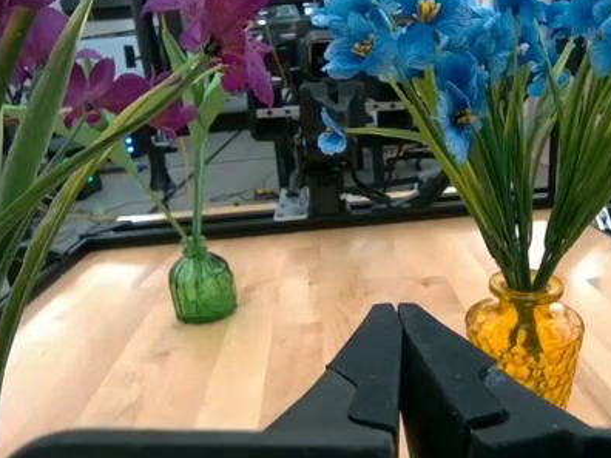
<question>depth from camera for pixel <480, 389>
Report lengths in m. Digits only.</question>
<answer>0.065</answer>
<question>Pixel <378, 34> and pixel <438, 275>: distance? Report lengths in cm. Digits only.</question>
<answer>42.1</answer>
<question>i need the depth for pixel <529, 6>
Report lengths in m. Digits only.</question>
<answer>0.246</answer>
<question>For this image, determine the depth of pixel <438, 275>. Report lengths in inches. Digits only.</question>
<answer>22.3</answer>
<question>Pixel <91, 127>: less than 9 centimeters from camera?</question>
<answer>no</answer>
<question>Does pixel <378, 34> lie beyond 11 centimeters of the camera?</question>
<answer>yes</answer>
